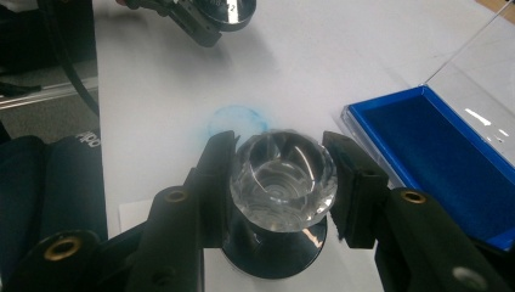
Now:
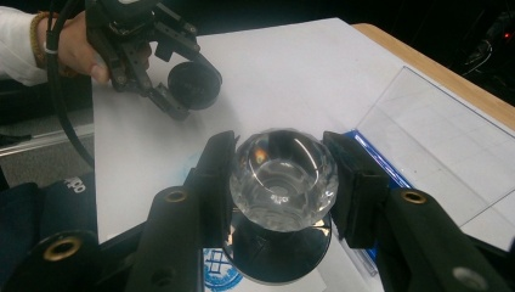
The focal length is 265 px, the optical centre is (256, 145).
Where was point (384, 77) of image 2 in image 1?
[452, 21]
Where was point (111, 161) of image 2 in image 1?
[121, 113]
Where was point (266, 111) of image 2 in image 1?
[308, 58]
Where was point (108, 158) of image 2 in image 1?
[118, 110]
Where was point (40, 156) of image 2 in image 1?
[52, 108]
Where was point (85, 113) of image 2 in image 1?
[94, 64]
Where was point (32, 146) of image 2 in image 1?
[43, 98]
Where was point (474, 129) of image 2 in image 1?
out of view
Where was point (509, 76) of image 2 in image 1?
out of view
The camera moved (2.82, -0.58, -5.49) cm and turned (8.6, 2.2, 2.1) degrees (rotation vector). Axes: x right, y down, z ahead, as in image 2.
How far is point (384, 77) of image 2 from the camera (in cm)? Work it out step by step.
In image 1: (452, 21)
Lens distortion: small
Without the rotation = (452, 21) rotated by (-8.6, -2.2, -2.1) degrees = (423, 63)
Parallax in x = 423 - 384 = 39 px
Pixels from centre = 423 - 256 = 167 px
Depth = (focal length · move right - pixels from centre · move ahead) / parallax = (265 · 2.82 - 167 · (-5.49)) / 39 = (747.3 - (-916.83)) / 39 = 1664.13 / 39 = 42.7 cm
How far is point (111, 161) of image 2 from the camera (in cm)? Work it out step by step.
In image 1: (121, 113)
Lens distortion: small
Without the rotation = (121, 113) rotated by (-8.6, -2.2, -2.1) degrees = (108, 158)
Parallax in x = 108 - 111 = -3 px, too small to triangulate
Depth by eye ≈ 27.5 cm
